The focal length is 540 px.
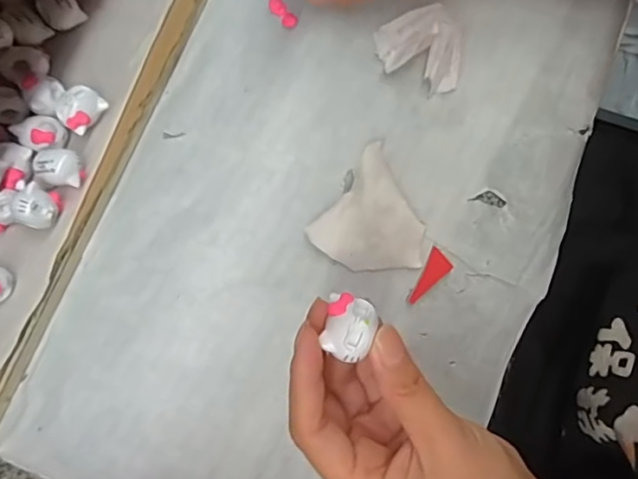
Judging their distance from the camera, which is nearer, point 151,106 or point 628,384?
point 628,384

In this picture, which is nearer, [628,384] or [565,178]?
[628,384]

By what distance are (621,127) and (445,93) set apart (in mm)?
636

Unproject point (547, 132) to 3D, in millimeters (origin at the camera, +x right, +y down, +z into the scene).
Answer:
(141, -66, 320)

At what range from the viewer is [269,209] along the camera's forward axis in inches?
12.74

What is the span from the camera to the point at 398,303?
1.022ft

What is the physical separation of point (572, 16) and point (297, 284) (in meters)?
0.243

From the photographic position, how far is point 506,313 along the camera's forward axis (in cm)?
30.6

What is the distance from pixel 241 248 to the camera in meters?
0.320

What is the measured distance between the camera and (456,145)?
32.1 cm

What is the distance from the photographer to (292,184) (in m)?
0.325

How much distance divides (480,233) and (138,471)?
23.5cm

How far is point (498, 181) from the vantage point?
0.318 metres

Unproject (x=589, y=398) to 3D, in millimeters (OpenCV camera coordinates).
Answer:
(150, 87, 290)

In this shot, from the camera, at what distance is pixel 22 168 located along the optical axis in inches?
12.20

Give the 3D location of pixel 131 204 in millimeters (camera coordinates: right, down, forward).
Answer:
(-113, -21, 330)

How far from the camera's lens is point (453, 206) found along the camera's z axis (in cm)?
31.7

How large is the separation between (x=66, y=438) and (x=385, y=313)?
190 millimetres

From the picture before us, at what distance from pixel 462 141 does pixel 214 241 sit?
0.162 metres
